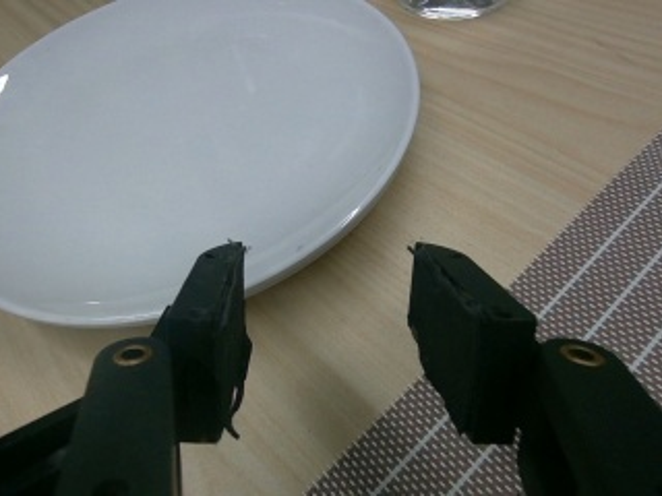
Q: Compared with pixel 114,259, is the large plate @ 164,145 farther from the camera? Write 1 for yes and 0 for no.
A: 1
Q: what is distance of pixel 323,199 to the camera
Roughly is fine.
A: 16 centimetres
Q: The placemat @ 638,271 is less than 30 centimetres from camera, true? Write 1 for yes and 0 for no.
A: 1
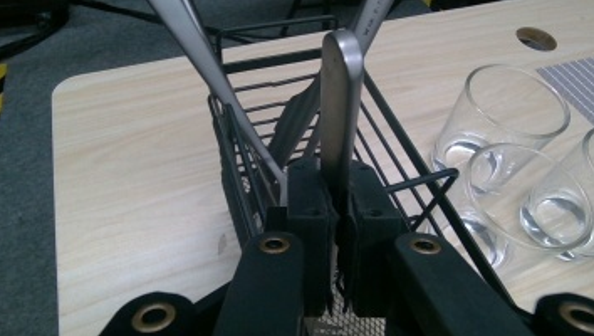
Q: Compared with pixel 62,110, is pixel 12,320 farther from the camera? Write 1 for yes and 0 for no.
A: 1
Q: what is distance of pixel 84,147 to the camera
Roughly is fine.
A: 31 centimetres
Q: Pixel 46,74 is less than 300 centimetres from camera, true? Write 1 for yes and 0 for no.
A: 1
